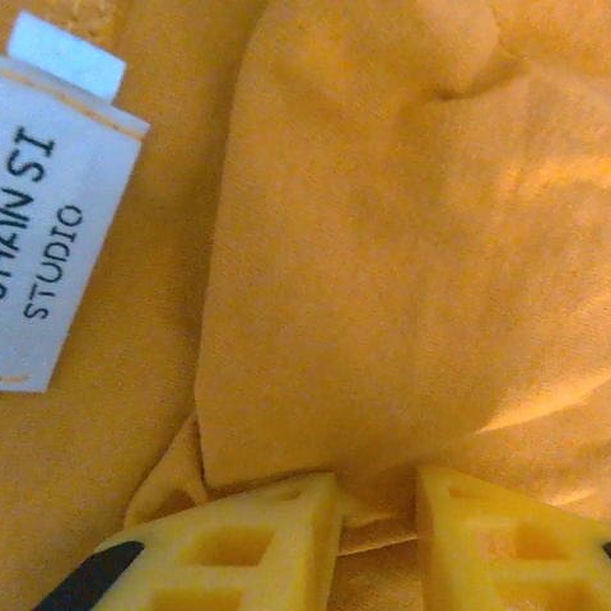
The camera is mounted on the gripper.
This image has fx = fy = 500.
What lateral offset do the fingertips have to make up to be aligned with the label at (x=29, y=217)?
left 1.7 inches
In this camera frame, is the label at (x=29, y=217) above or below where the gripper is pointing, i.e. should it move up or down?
up
